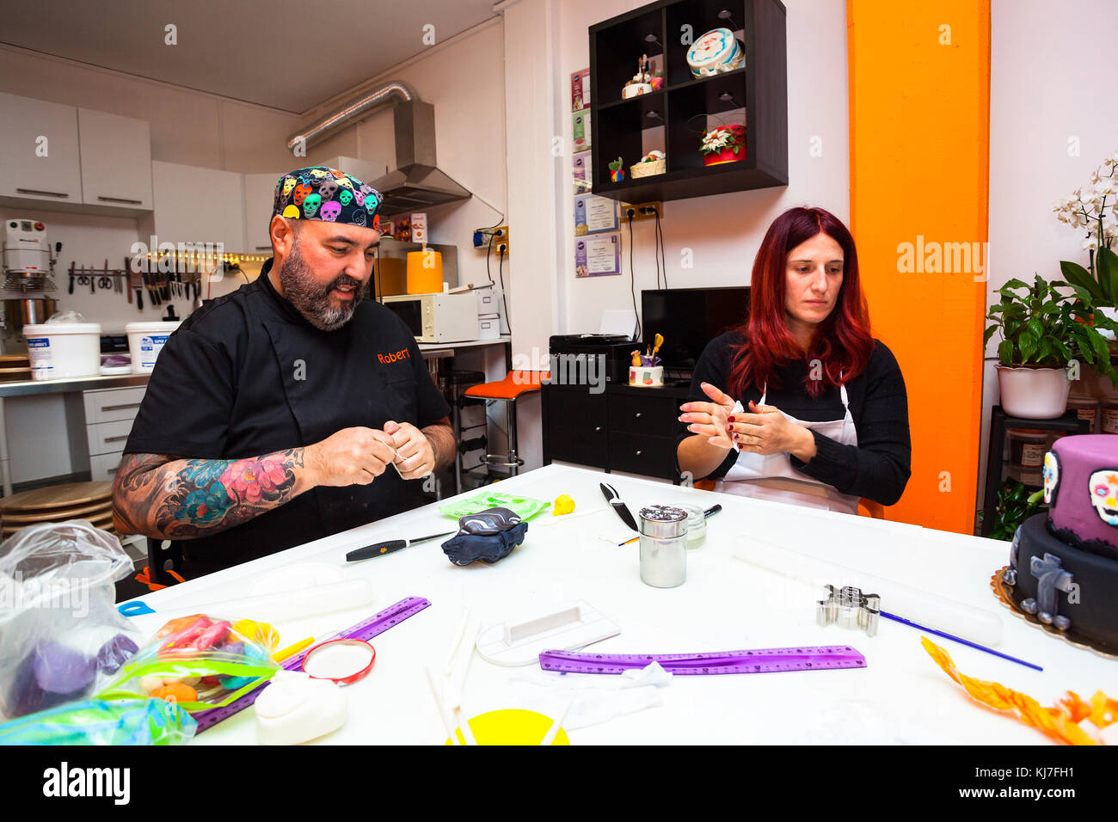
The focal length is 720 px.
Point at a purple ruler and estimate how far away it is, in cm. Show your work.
Pixel: (710, 661)
Endpoints: (540, 663), (864, 659)
Apparent size = √((864 - 540)² + (663 - 659)²) = 324 px
True size ≈ 30.1 cm
Distance from the camera = focal length × true size / apparent size = 720 × 30.1 / 324 = 66.9 cm
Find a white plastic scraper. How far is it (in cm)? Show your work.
Pixel: (544, 634)
Endpoints: (477, 650), (611, 620)
Apparent size = √((611 - 477)² + (650 - 620)²) = 137 px
True size ≈ 13.8 cm
Distance from the camera = focal length × true size / apparent size = 720 × 13.8 / 137 = 72.5 cm
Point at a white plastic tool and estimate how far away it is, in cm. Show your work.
Pixel: (879, 586)
Endpoints: (736, 543), (999, 633)
Apparent size = √((999 - 736)² + (633 - 543)²) = 278 px
True size ≈ 29.2 cm
Distance from the camera = focal length × true size / apparent size = 720 × 29.2 / 278 = 75.6 cm
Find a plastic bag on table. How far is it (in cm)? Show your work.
Pixel: (198, 663)
Endpoints: (97, 695), (279, 641)
Apparent size = √((279 - 97)² + (695 - 641)²) = 190 px
True size ≈ 16.0 cm
Distance from the camera = focal length × true size / apparent size = 720 × 16.0 / 190 = 60.6 cm
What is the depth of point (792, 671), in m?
0.662
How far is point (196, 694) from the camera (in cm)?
59.7
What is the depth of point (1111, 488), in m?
0.662
